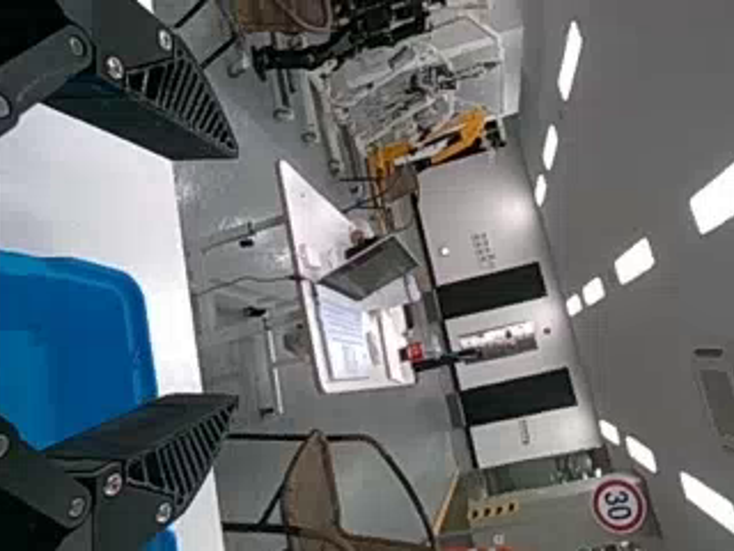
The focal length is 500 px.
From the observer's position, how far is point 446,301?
319.04 inches

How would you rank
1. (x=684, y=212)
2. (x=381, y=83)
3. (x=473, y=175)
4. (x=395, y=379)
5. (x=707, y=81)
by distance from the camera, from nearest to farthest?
(x=395, y=379)
(x=707, y=81)
(x=684, y=212)
(x=381, y=83)
(x=473, y=175)

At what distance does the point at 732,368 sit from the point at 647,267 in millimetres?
1403

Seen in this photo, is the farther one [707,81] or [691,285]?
[691,285]

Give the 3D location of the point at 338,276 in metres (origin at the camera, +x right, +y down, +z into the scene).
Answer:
(-0.070, 0.003, 1.287)

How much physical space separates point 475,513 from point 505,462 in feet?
4.677

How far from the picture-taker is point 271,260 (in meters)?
2.986

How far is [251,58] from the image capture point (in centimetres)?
327.8

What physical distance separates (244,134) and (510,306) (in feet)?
19.683

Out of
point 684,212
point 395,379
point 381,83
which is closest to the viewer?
point 395,379

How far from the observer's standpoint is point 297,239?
4.061ft

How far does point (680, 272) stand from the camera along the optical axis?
153.11 inches

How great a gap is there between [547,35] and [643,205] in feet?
9.171

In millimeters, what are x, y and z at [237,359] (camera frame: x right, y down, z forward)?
(-566, 370, 2261)

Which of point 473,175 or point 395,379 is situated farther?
point 473,175

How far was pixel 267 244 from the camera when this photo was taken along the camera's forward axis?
2.968 metres

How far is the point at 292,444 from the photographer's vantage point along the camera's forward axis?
8.589ft

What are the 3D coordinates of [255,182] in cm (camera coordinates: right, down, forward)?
(-64.9, -55.0, 301.1)

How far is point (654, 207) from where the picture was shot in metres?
4.057

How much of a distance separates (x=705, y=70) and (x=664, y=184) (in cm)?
114.4

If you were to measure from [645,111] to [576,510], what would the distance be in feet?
18.919

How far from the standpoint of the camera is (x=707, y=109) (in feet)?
9.524

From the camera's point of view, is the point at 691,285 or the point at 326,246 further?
the point at 691,285
